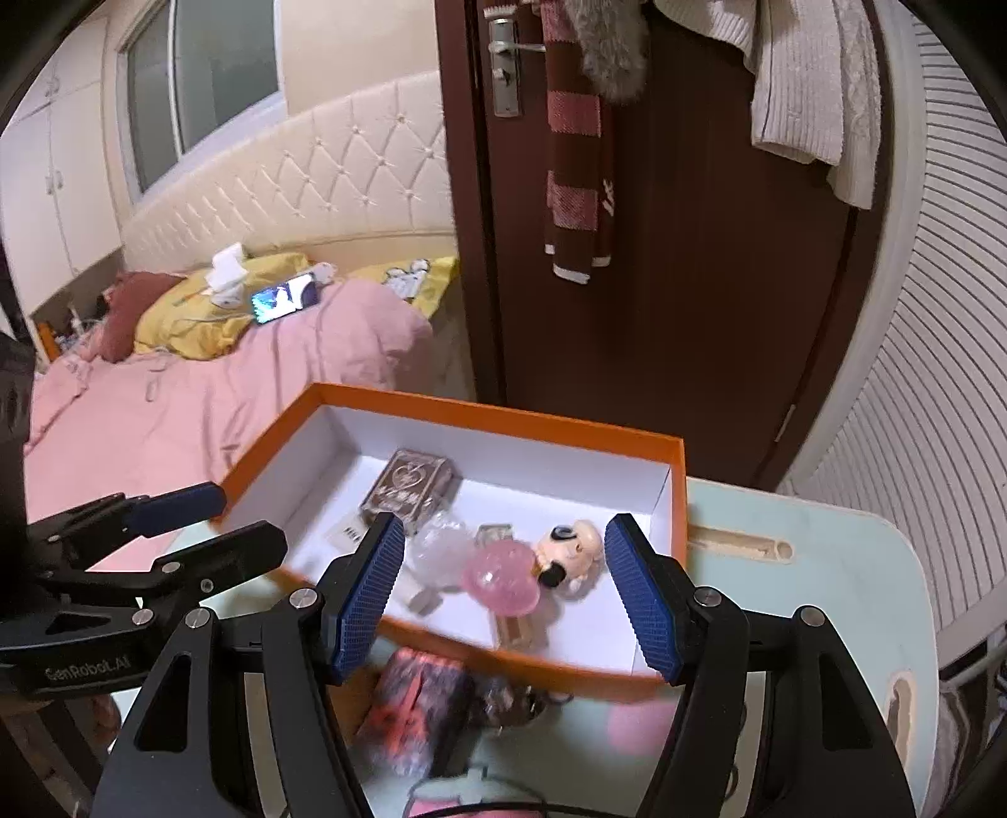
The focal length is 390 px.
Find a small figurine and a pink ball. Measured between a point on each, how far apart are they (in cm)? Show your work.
Small figurine: pixel (570, 554), depth ≈ 17.6 cm
Pink ball: pixel (501, 576), depth ≈ 16.7 cm
Difference across the image ≈ 3.4 cm
Depth difference = 17.6 − 16.7 = 0.9 cm
Straight-line distance = √(difference across the image² + depth difference²) = √(3.4² + 0.9²) = 3.5 cm
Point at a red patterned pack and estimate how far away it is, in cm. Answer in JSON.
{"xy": [416, 711], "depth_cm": 12.1}
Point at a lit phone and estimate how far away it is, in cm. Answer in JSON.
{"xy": [284, 299], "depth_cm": 70.5}
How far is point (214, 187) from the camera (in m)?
0.731
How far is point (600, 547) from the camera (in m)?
0.182
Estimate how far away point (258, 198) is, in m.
0.731
